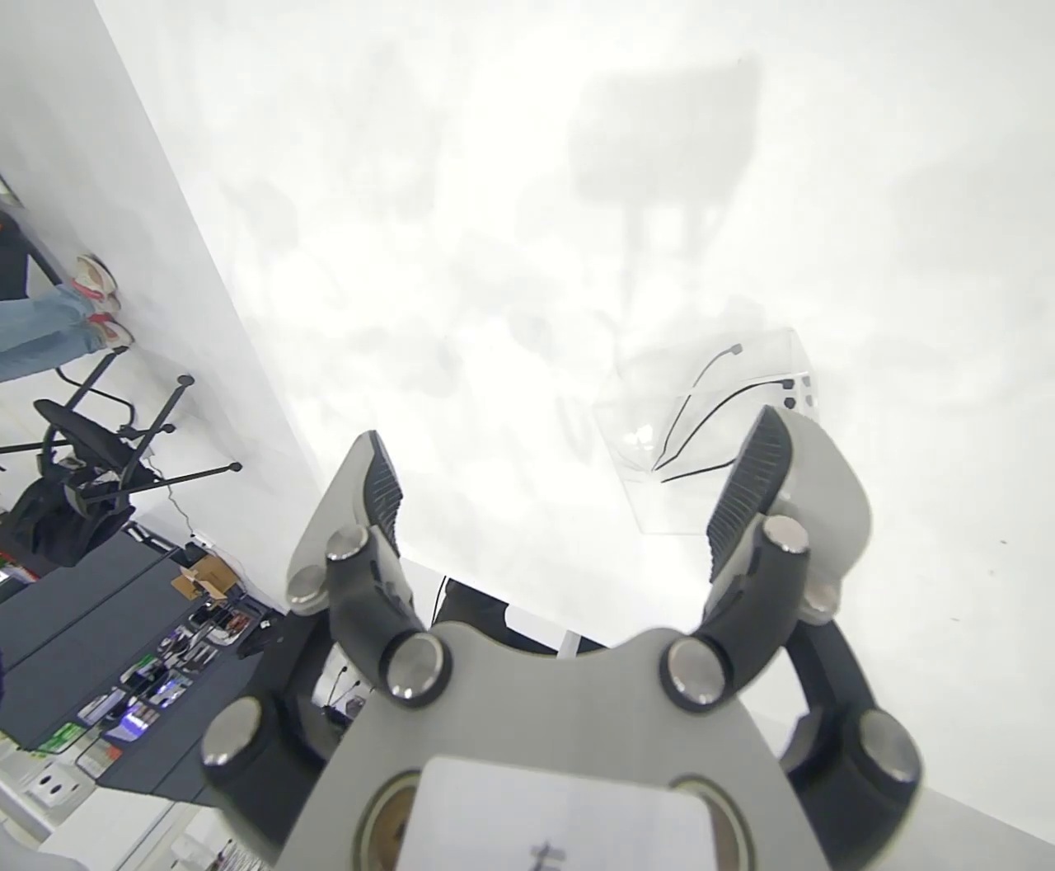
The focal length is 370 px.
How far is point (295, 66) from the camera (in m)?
0.181
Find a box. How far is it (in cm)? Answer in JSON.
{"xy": [210, 576], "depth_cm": 353.9}
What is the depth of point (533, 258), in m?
0.190
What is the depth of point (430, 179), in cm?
18.8
